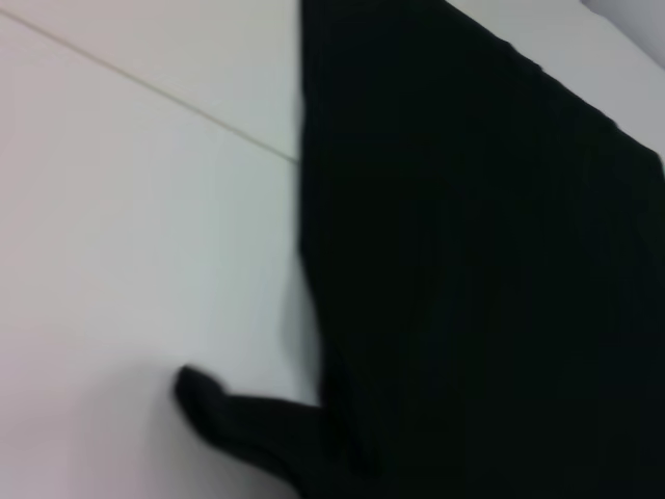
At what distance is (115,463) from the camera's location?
218mm

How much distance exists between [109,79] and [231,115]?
0.064 metres

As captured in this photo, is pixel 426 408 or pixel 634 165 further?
pixel 634 165

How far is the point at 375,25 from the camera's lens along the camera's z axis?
0.470 metres

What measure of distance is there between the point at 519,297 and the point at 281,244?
0.186 m

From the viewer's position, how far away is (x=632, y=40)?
92.6 centimetres

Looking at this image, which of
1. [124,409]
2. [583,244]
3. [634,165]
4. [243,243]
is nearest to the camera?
[124,409]

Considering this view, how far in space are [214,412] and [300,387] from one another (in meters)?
0.051

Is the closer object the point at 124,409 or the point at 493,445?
the point at 124,409

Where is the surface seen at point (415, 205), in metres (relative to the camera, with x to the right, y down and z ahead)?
(0.056, -0.030, 0.398)

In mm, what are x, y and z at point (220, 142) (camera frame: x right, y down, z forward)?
(-53, -56, 321)

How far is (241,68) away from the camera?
1.173 ft

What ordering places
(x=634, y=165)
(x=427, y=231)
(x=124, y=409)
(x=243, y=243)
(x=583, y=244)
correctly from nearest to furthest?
(x=124, y=409) → (x=243, y=243) → (x=427, y=231) → (x=583, y=244) → (x=634, y=165)

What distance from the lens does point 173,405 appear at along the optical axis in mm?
241

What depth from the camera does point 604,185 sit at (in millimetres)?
594

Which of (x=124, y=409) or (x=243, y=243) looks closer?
(x=124, y=409)

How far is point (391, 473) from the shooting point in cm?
28.4

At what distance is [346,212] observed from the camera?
35.2cm

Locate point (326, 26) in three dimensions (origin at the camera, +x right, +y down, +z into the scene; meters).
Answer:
(0.001, -0.153, 0.430)

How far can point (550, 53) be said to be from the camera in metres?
0.685

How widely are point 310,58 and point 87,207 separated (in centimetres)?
19.7

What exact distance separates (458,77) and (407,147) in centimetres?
13.2

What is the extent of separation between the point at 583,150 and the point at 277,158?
378 millimetres
